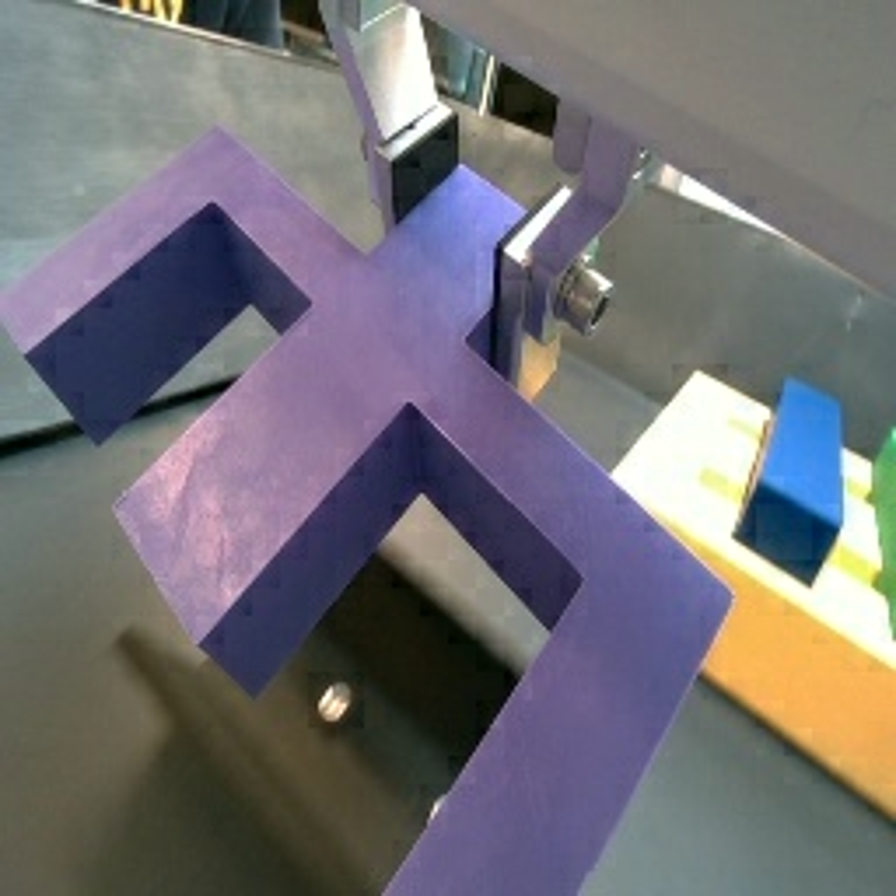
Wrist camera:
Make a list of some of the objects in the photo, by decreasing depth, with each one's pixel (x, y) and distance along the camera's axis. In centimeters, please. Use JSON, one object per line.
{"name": "green block", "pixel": [883, 470], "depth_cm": 36.0}
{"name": "blue block", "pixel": [792, 512], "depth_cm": 25.3}
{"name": "yellow wooden board", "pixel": [817, 663], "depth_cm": 24.6}

